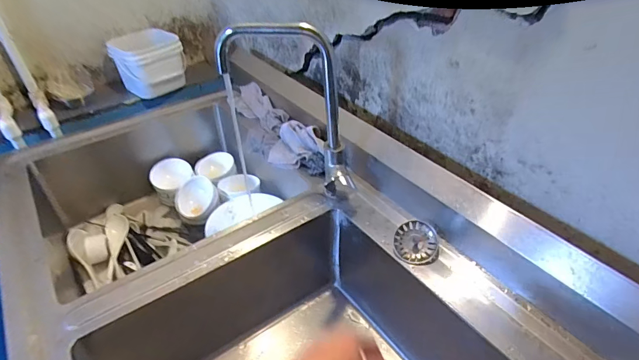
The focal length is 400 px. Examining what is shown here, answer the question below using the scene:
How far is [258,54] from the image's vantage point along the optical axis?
121.5 centimetres

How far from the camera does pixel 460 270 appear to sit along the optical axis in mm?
683

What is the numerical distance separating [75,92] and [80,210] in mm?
360

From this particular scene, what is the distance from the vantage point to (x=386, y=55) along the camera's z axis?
808 millimetres

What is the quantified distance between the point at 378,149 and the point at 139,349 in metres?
0.583

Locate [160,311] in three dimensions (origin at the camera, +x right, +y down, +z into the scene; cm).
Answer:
(-30.0, 24.9, 75.2)

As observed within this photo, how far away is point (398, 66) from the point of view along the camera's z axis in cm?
79.4

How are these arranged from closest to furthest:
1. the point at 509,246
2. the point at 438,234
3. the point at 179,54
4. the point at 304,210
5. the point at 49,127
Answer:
the point at 509,246
the point at 438,234
the point at 304,210
the point at 49,127
the point at 179,54

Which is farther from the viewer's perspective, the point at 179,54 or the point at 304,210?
the point at 179,54

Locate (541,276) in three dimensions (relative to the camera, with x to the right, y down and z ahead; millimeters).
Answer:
(327, 142, 585)

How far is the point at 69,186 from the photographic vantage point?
43.84 inches

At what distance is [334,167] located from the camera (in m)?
0.782

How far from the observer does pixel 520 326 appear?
0.593 metres

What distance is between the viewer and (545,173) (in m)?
0.612

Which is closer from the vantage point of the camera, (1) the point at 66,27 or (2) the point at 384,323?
(2) the point at 384,323

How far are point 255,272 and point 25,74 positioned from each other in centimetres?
86.8

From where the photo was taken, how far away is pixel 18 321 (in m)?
0.593

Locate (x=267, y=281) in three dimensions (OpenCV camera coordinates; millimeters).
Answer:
(-117, 230, 899)

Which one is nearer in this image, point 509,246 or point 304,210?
point 509,246

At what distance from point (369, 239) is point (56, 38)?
1062 mm

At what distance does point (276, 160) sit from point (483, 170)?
1.546 ft

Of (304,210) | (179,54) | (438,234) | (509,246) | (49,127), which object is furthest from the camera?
(179,54)

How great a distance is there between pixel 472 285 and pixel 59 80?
4.035ft
